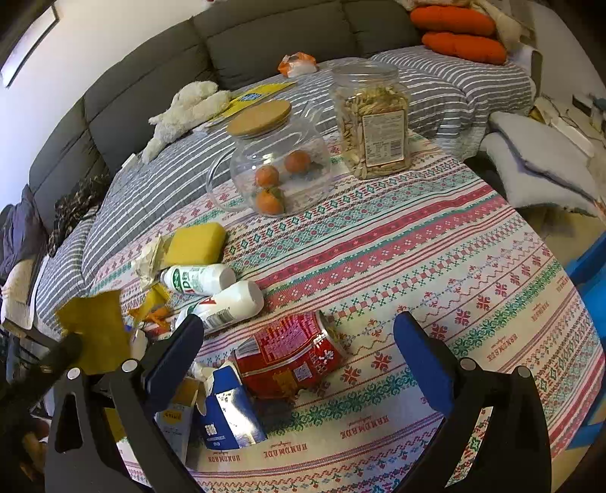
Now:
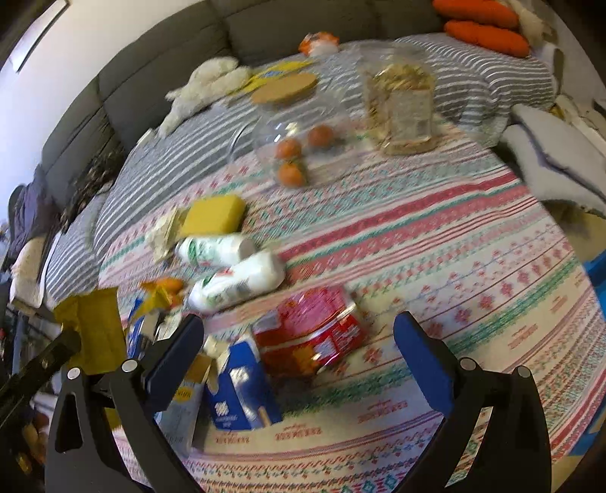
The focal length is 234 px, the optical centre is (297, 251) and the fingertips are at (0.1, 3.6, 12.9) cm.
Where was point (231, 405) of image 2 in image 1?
[218, 427]
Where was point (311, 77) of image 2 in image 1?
[284, 104]
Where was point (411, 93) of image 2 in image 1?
[384, 115]
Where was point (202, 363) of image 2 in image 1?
[191, 387]
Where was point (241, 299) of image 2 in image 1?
[224, 325]
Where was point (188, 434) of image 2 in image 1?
[181, 454]
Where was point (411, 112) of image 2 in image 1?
[384, 133]
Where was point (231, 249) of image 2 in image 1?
[213, 279]
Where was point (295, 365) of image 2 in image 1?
[276, 387]
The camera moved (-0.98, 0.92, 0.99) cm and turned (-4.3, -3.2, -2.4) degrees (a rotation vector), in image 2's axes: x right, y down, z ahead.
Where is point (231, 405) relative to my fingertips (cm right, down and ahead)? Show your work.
Match in image 1: (218, 427)
Lens distortion: too large to triangulate
Estimated depth ~ 14.6 cm
Right of the camera ~ -5.1 cm
Down from the camera ~ 11.8 cm
Offset = (right, down, depth) - fingertips = (-5.1, 11.8, 14.6) - (0.1, 3.6, 12.9) = (-5.2, 8.2, 1.7) cm
Between the fingers? no
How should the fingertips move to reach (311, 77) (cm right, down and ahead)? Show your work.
Match in image 1: (284, 104)
Lens distortion: too large to triangulate
Estimated depth ~ 21.5 cm
Right of the camera ~ 1.5 cm
Down from the camera ~ -20.0 cm
Offset = (right, down, depth) - fingertips = (1.5, -20.0, 21.5) - (0.1, 3.6, 12.9) = (1.4, -23.6, 8.6) cm
Between the fingers? no
